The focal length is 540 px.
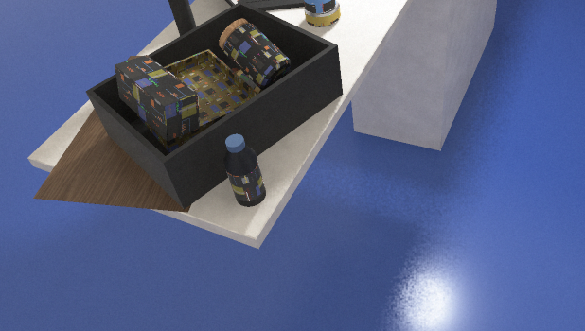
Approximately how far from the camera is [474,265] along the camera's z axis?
70.96 inches

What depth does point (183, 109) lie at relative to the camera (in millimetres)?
927

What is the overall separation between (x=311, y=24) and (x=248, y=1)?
0.218 metres

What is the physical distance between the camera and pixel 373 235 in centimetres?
193.3

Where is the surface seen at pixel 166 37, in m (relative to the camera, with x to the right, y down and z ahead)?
(-0.325, -0.330, 1.365)

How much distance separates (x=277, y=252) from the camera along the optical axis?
76.44 inches

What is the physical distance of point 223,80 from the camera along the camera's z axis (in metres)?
1.110

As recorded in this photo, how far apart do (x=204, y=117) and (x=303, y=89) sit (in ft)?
0.645

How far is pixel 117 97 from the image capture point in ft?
3.556

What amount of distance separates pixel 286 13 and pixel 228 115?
533mm

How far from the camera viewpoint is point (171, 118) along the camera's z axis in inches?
36.25

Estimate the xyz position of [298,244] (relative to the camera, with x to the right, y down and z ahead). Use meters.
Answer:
(0.021, 0.282, 1.952)

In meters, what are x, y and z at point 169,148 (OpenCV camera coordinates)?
(-0.221, -0.030, 0.964)

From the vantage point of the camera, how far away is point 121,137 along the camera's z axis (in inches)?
40.18

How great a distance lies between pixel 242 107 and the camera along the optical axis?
3.060ft

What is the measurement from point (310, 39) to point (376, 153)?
1203mm
